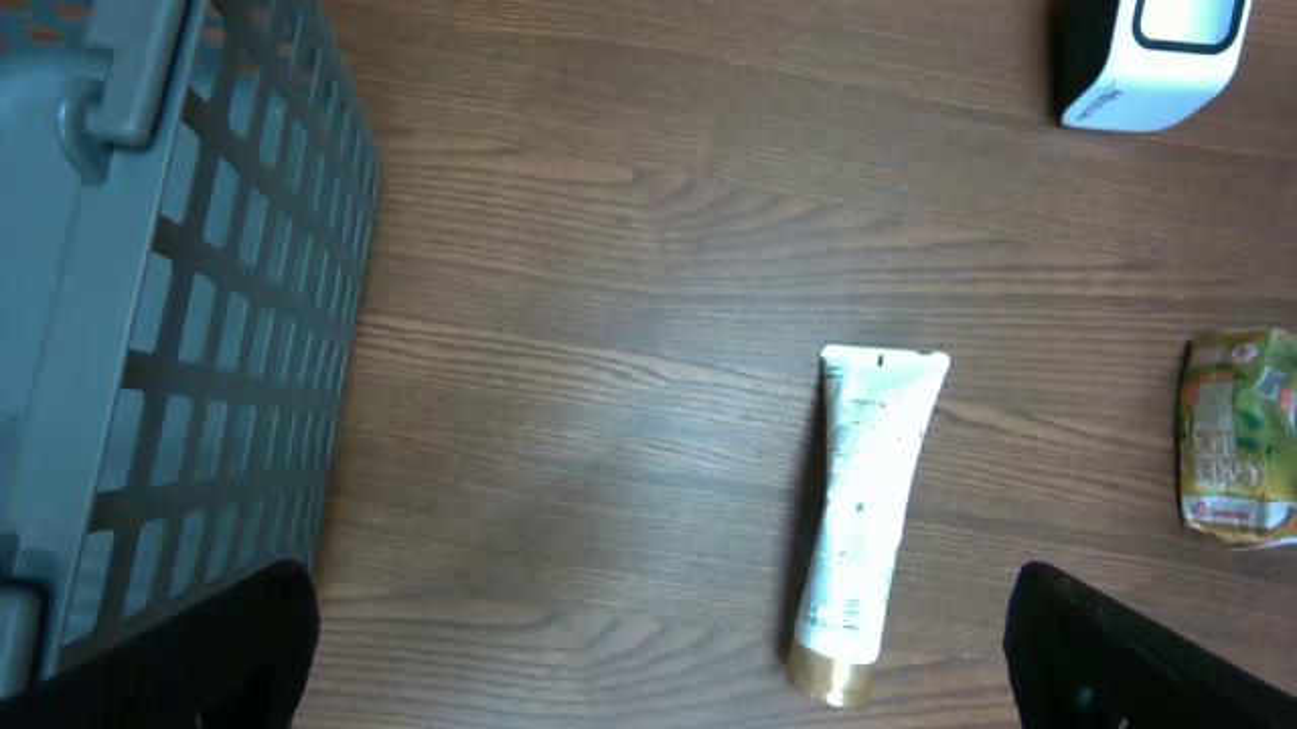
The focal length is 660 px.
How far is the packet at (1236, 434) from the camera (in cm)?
43.5
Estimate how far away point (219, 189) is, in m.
0.196
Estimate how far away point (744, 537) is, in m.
0.414
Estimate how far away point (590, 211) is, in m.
0.427
